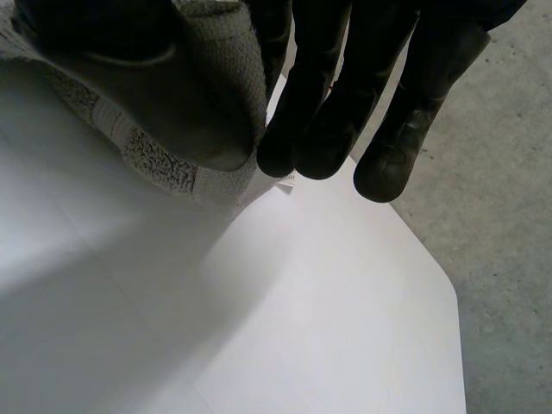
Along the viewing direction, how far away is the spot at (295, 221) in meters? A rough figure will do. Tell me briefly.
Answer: It's 0.36 metres away.
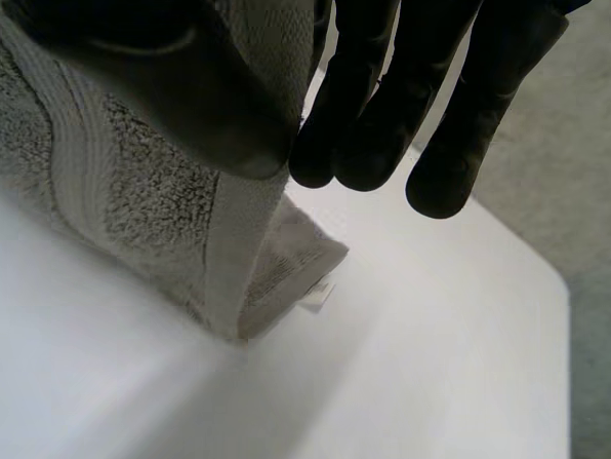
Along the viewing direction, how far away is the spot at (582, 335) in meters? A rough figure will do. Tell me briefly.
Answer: It's 0.68 metres away.
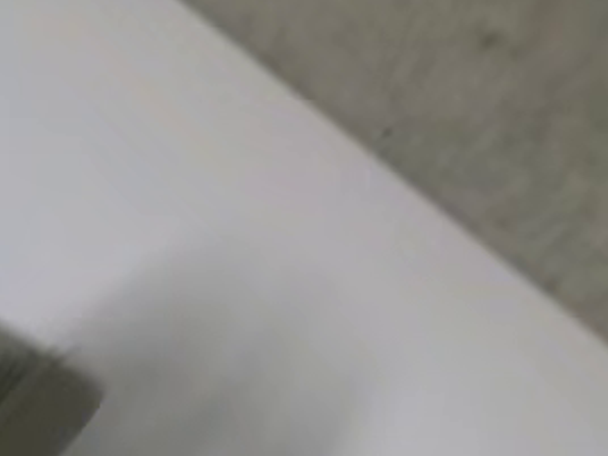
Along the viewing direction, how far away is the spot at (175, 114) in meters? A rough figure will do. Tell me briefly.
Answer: It's 0.45 metres away.
